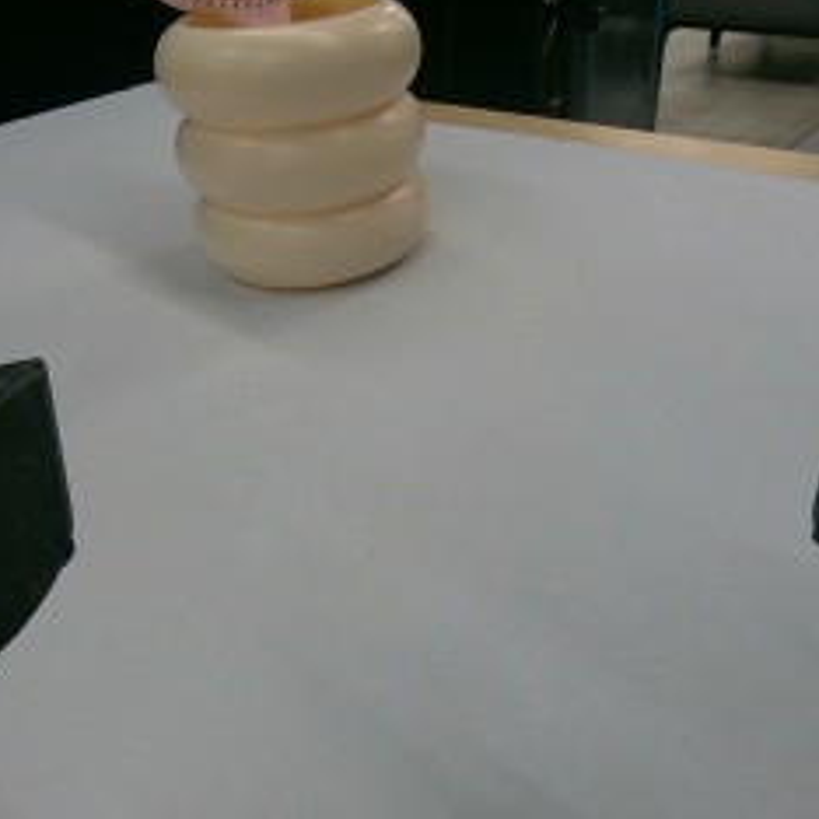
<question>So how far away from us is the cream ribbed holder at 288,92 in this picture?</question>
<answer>The distance from the camera to the cream ribbed holder at 288,92 is 10.4 inches.</answer>
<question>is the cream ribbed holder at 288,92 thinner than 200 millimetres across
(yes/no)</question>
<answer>Yes.</answer>
